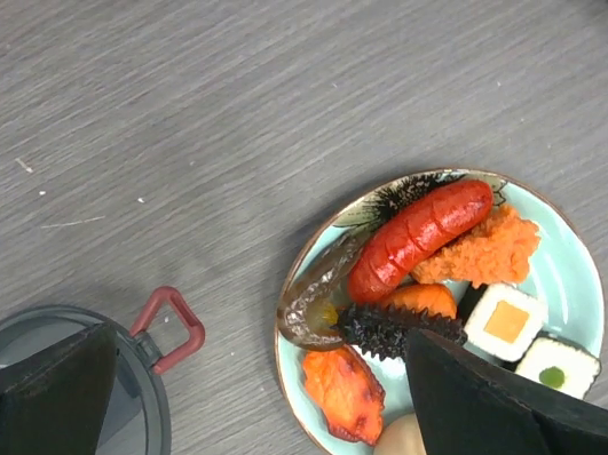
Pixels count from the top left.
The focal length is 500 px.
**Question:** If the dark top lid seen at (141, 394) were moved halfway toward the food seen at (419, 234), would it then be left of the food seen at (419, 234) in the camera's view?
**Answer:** yes

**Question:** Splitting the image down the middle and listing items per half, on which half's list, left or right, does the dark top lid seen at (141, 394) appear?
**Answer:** left

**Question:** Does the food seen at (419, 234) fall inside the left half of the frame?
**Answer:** no

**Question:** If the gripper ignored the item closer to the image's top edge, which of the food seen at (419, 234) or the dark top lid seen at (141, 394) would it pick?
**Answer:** the dark top lid

